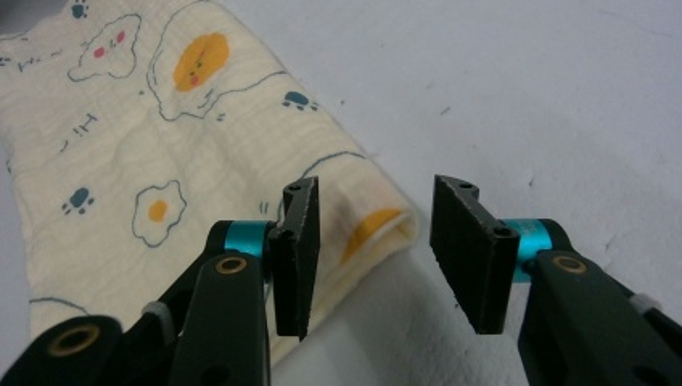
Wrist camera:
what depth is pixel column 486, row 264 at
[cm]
6.8
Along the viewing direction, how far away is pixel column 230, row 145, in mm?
143
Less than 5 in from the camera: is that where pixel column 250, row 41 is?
Nope
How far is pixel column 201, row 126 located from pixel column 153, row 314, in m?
0.113
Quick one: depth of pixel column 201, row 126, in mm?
158
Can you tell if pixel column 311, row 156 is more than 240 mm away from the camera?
Nope
